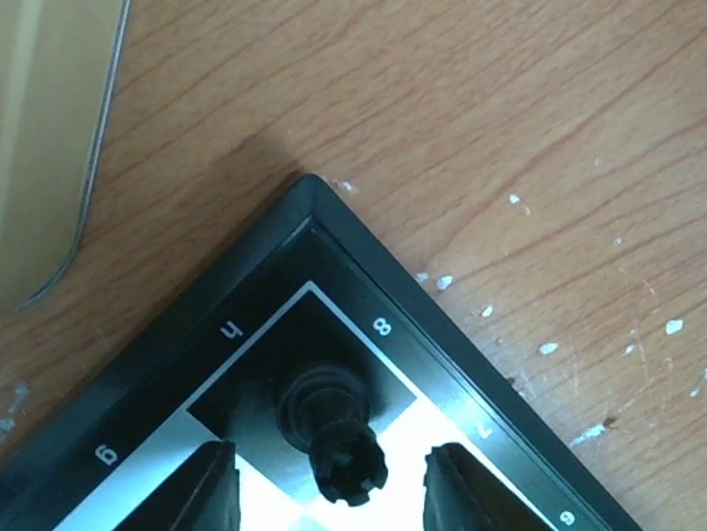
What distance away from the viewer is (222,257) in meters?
0.100

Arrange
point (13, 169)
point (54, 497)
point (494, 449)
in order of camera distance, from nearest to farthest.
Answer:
point (13, 169), point (54, 497), point (494, 449)

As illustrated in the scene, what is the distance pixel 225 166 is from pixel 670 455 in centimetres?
13.4

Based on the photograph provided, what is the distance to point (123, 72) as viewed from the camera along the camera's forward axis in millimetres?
104

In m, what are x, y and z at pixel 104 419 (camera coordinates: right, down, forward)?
(-0.044, 0.027, 0.097)

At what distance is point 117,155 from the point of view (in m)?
0.106

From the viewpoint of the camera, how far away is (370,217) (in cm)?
11.9

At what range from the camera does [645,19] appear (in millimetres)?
126

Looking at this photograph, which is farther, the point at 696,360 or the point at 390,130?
the point at 696,360

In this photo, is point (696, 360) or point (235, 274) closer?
point (235, 274)

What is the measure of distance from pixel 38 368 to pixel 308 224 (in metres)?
0.062

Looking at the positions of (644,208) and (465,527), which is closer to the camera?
(465,527)

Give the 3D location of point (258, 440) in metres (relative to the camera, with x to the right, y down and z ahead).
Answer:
(-0.018, 0.033, 0.105)

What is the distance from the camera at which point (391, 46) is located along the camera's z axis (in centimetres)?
11.4

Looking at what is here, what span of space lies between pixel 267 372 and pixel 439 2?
0.266 feet

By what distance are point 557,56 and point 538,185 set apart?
0.090 ft

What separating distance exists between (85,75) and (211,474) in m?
0.062

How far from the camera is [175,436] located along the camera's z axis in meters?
0.101

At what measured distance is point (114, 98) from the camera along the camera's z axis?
0.104 meters

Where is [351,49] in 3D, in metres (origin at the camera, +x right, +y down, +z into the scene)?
(-0.001, -0.043, 0.113)

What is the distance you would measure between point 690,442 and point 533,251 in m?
0.072

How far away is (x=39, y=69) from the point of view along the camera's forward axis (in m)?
0.063

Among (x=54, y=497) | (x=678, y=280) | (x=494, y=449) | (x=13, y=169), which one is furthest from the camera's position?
(x=678, y=280)
